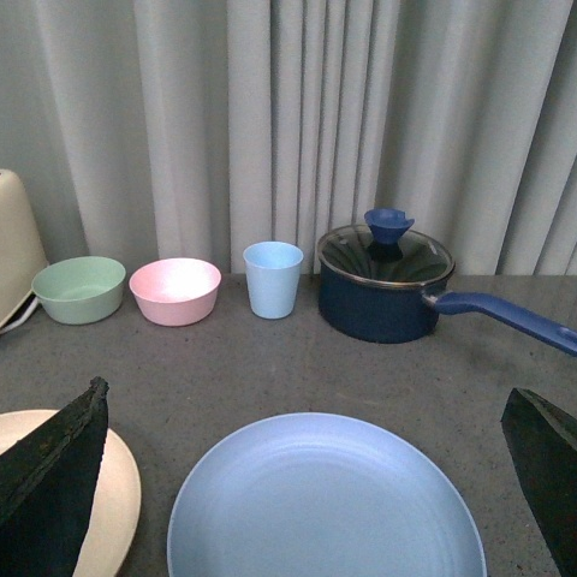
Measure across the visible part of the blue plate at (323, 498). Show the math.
Actual size ≈ 21.7 cm
Opposite edges: (178, 494), (459, 494)
Size in the image = 459 - 178 = 281 px
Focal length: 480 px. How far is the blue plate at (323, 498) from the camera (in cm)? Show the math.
Distance from the camera = focal length * actual size / size in the image = 480 * 21.7 / 281 = 37.1 cm
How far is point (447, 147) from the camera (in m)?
0.629
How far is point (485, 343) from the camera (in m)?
0.579
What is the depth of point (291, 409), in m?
0.483
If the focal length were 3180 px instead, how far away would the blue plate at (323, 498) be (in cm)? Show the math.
Distance from the camera = focal length * actual size / size in the image = 3180 * 21.7 / 281 = 245.6 cm
